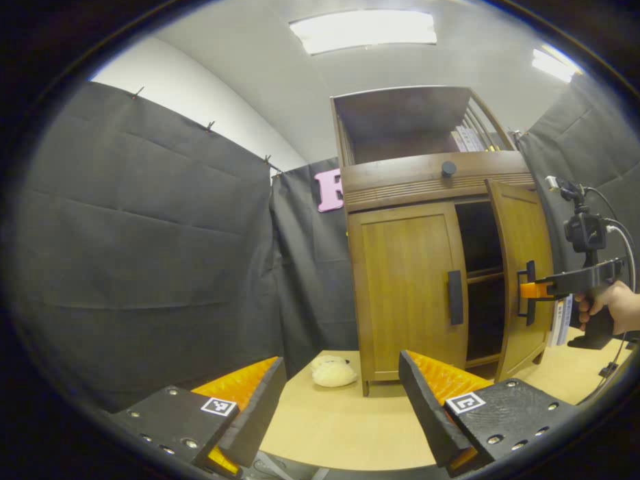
Question: Find the distance between pixel column 452, row 349 and the camera. I need it in inches.
Answer: Roughly 11.0 in from the viewpoint.

Question: In the actual world, pixel column 456, row 349 is how far from pixel column 410, row 345, in inches?
Answer: They're about 3.5 in apart.

Question: Estimate depth: pixel column 456, row 349. I need it in inches.
Answer: 10.9 in, roughly.

Question: Figure out the depth difference between pixel column 448, row 327 and the closer pixel column 222, row 382
I need it in inches.
Answer: Pixel column 448, row 327 is farther by 8.1 in.

Question: From this vantage point, how far off is pixel column 410, row 345, in inches?
Answer: 12.1 in.

Question: Depth order question: does pixel column 214, row 393 come after pixel column 416, row 292 going away from the camera?
Answer: No

